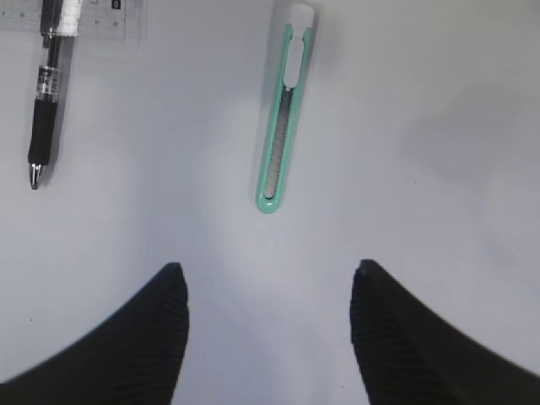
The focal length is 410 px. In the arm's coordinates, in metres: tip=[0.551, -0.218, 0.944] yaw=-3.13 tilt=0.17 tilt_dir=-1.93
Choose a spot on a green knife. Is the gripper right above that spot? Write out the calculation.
Green knife: at (283, 126)
Spot straight below the gripper: (248, 164)
Error right in the image ≈ 0.022 m
Error up in the image ≈ 0.025 m
Image right, in the arm's axes = (cos(yaw), sin(yaw)) = (cos(-3.13), sin(-3.13)) = (-1.000, -0.012)
Image up, in the arm's axes = (-sin(yaw), cos(yaw)) = (0.012, -1.000)
Move = error right × image right + error up × image up = 0.022 × (-1.000, -0.012) + 0.025 × (0.012, -1.000) = (-0.022, -0.025) m
Target = tip + move = (0.551, -0.218) + (-0.022, -0.025) = (0.529, -0.243) m
Length of the move = √((-0.022)² + (-0.025)²) = 0.033 m
Lined up (within 0.02 m)? 0.033 ≥ 0.02, so no
